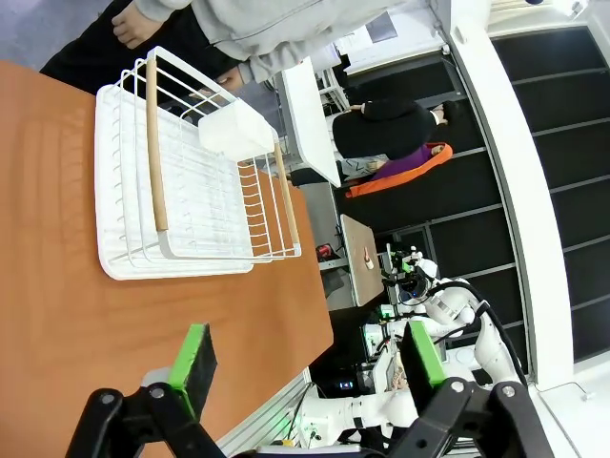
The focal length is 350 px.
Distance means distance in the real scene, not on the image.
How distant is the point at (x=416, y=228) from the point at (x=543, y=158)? around 2.10 m
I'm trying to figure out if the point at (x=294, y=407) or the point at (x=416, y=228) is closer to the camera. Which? the point at (x=294, y=407)
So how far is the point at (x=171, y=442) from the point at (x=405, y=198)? around 4.84 m
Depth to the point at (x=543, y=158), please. around 3.86 m
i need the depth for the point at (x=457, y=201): around 4.43 m
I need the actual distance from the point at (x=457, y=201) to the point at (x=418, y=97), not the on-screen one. around 1.64 m
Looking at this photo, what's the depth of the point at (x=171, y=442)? around 0.08 m
